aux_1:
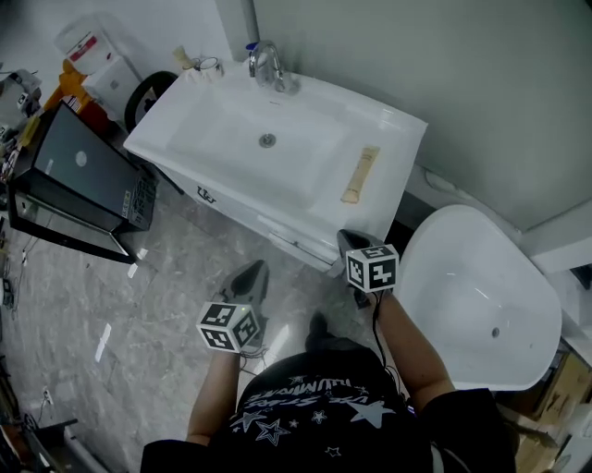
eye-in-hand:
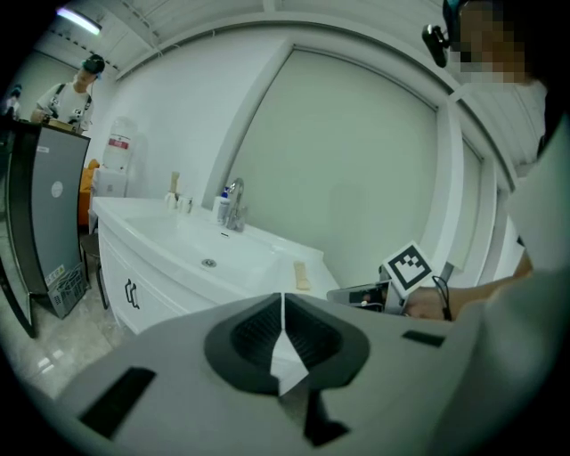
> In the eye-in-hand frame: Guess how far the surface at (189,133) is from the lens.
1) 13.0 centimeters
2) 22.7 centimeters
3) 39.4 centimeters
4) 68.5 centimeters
4)
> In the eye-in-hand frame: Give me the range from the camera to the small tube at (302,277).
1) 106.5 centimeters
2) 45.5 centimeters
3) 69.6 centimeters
2)
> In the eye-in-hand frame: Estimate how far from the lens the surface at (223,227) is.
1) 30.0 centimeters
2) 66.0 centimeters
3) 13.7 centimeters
2)
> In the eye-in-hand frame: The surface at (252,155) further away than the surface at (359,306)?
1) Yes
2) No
1)
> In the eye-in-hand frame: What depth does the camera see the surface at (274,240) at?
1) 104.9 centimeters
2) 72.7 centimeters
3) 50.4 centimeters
2)
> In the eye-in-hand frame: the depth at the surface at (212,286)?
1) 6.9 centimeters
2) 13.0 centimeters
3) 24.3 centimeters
3)
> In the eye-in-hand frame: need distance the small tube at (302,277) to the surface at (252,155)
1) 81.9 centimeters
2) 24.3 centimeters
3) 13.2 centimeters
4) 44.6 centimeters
1)
